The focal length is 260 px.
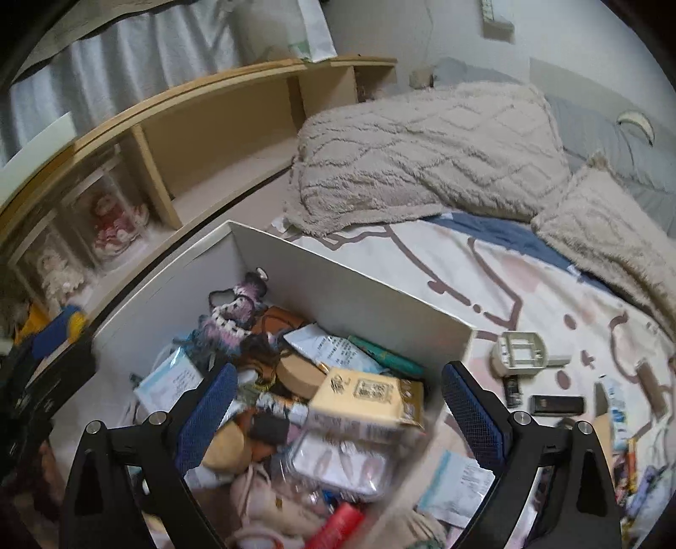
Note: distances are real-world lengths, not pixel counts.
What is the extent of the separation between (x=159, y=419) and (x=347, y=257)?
325mm

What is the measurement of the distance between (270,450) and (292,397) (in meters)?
0.051

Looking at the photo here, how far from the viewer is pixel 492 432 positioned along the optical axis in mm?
62

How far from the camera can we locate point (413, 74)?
598mm

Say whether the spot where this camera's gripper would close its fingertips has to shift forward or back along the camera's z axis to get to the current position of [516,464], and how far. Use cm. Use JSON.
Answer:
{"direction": "back", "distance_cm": 8.4}

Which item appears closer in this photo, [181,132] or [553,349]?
[553,349]

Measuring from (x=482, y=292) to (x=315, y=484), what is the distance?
0.287 m

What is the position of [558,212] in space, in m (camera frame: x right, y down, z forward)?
(0.395, -0.141, 0.332)

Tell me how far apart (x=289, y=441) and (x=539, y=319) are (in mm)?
309

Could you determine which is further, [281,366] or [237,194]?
[237,194]

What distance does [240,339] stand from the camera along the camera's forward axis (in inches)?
8.60

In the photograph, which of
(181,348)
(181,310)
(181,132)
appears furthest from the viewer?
(181,132)

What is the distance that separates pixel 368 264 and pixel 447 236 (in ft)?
0.442

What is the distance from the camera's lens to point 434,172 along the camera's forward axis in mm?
400

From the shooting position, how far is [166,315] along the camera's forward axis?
226 mm

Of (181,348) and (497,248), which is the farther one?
(497,248)

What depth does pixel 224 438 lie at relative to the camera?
0.518 feet

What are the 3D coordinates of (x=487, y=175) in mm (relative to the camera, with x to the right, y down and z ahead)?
(275, -216, 397)

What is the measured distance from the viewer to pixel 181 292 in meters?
0.235

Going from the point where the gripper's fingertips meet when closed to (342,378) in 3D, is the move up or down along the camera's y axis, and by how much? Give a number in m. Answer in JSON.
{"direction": "down", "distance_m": 0.026}

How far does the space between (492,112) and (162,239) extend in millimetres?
750

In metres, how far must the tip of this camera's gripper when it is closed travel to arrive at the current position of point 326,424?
0.056

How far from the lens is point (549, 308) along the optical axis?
258 mm

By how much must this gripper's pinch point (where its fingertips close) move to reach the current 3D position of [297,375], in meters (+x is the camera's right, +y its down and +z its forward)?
(-0.036, 0.034, 0.078)

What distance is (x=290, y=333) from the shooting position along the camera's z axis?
0.765ft

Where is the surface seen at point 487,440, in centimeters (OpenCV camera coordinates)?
(4.8, 4.8, 6.4)

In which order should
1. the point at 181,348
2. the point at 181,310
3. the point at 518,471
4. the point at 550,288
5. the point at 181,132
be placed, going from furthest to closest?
1. the point at 181,132
2. the point at 550,288
3. the point at 181,310
4. the point at 181,348
5. the point at 518,471
